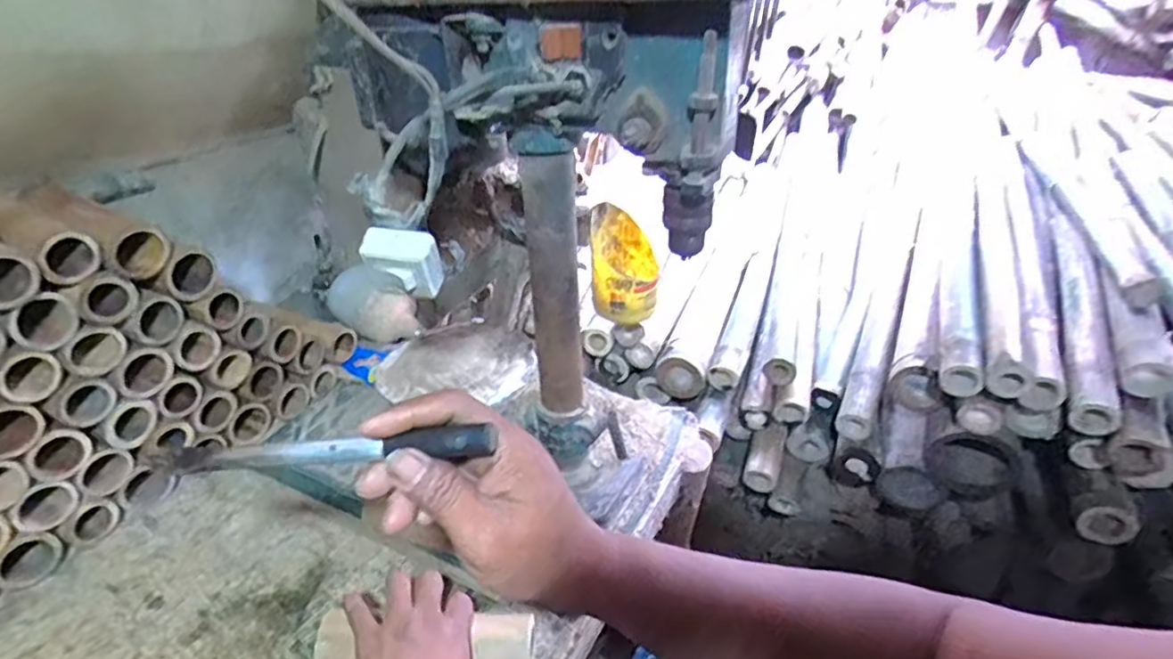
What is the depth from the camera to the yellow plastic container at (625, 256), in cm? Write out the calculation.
Edge pixels: (616, 205), (622, 326)
Real size across the line of sight ≈ 16.6 cm
Apparent size = √((622 - 616)² + (326 - 205)²) = 121 px
Focal length ≈ 620 px
Depth = focal length × real size / apparent size = 620 × 16.6 / 121 = 85.1 cm
